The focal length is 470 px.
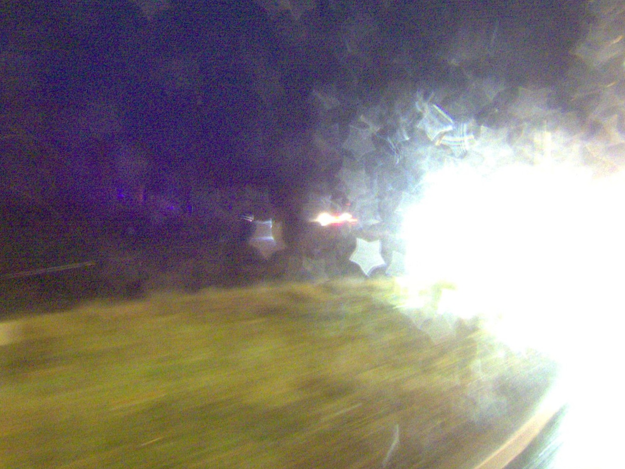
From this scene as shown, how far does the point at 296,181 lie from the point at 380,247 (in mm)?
32355

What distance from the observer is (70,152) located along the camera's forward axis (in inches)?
1051

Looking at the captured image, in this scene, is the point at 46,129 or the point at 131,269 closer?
the point at 46,129

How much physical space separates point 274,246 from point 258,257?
3.12 m

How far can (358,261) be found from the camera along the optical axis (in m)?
26.6

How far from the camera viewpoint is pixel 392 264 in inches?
890

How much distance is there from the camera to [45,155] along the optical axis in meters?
25.8

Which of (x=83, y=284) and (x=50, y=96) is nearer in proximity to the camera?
(x=50, y=96)

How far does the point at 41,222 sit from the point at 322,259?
16.4 m

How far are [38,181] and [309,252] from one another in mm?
17949

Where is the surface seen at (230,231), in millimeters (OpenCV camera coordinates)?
(-12860, -440, 74152)

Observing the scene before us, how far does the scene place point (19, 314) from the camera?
23.2m

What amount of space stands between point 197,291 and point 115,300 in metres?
6.93

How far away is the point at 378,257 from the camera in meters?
27.2

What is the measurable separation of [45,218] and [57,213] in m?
1.31

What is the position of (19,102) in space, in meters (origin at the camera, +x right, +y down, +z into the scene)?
(-15.33, -6.63, 24.23)

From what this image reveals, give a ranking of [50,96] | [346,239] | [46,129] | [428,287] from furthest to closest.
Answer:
[346,239] → [46,129] → [50,96] → [428,287]

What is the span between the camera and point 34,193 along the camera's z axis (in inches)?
817

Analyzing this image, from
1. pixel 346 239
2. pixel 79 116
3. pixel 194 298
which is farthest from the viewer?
pixel 346 239

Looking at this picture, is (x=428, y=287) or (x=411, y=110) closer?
(x=411, y=110)

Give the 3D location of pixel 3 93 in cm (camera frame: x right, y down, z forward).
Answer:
(-1589, -697, 2378)

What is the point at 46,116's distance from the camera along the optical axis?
24.4 metres

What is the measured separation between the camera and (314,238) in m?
38.1
